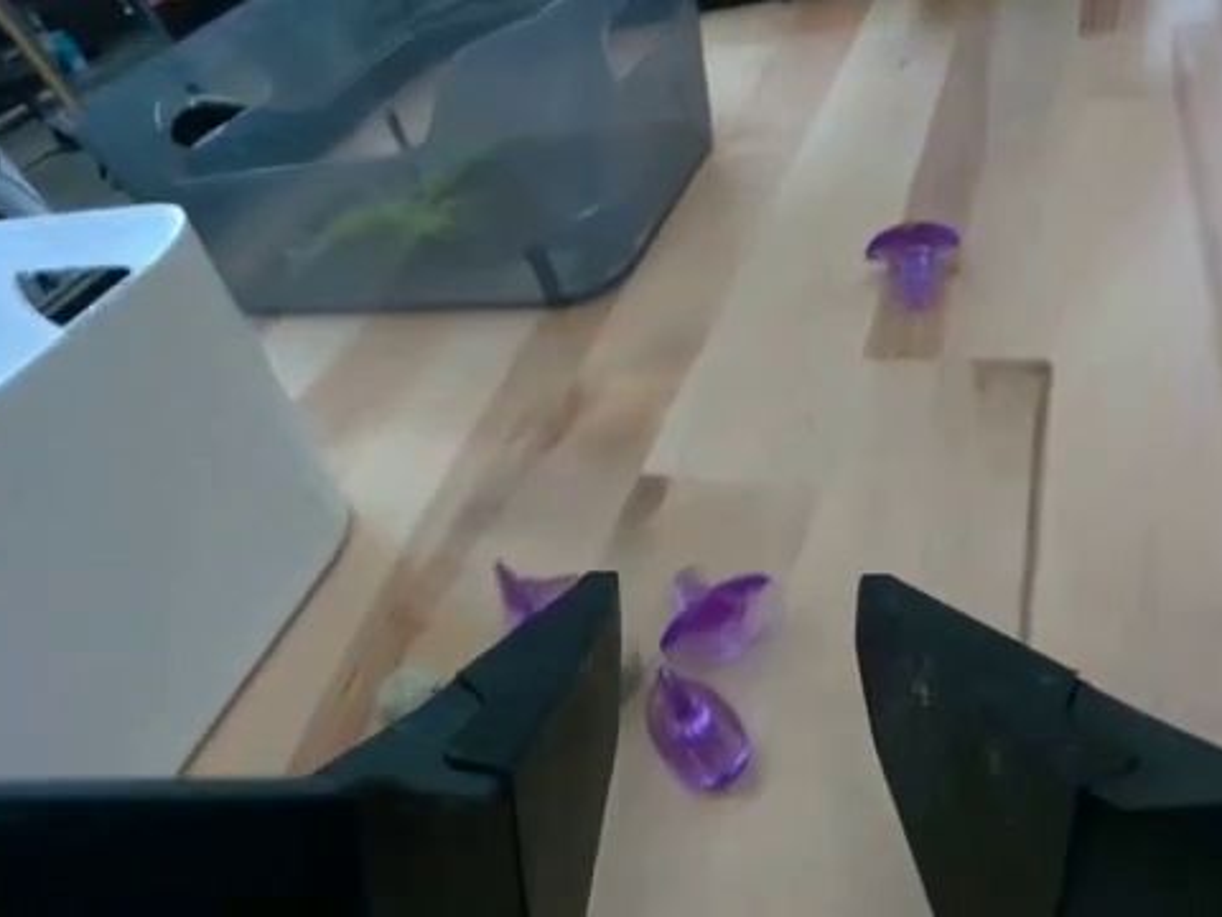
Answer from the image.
**Gust hitting the white bin seen at (x=95, y=513) on its centre-facing side: would it move right or left in the photo?**
left

**Which way should the camera turn, left or right, for the white bin seen at (x=95, y=513) to leave the frame before whatever is at the centre of the current view does?**
right

